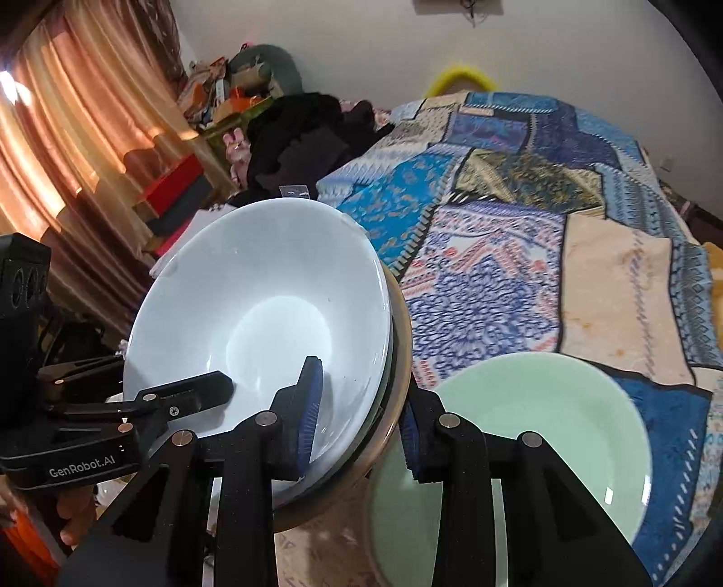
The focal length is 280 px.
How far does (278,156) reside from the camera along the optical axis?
0.578 meters

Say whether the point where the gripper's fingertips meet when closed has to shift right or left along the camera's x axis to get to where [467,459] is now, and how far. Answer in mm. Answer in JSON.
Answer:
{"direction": "right", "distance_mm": 28}

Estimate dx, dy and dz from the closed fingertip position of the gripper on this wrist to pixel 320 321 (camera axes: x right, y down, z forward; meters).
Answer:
(-0.019, -0.025, 0.018)

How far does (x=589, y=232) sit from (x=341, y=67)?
150.4 cm

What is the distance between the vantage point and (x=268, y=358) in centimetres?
14.8

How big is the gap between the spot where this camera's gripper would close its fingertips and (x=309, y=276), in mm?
59

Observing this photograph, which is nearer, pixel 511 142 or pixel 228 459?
pixel 228 459

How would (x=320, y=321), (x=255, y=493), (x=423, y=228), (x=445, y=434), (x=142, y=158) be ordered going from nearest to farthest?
(x=255, y=493) < (x=445, y=434) < (x=320, y=321) < (x=423, y=228) < (x=142, y=158)

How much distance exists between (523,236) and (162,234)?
1.053 meters

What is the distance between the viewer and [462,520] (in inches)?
1.64

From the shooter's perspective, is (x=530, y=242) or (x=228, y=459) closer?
(x=228, y=459)

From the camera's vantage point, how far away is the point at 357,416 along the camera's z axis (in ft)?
0.262

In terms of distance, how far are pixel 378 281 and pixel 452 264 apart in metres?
0.207

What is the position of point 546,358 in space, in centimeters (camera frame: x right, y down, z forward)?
(13.1, 3.9, 15.4)

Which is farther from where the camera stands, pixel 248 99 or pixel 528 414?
pixel 248 99

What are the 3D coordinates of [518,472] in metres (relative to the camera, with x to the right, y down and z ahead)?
(0.045, 0.047, 0.056)

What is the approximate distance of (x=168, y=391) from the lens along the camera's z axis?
11.2 cm

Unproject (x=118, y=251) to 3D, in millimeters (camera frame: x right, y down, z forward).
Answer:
(-1304, -270, 1125)

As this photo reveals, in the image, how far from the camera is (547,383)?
14.8cm

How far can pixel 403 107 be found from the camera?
68.6 centimetres

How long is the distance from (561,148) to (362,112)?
532mm

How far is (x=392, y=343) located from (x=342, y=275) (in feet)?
0.147

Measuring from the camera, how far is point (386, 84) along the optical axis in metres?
1.131

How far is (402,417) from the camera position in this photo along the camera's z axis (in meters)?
0.091

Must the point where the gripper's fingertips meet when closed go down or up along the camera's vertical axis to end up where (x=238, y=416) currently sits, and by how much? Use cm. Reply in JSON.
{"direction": "down", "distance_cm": 2.7}

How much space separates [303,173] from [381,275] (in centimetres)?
54.8

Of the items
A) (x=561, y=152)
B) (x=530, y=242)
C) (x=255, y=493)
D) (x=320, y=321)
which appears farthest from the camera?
(x=561, y=152)
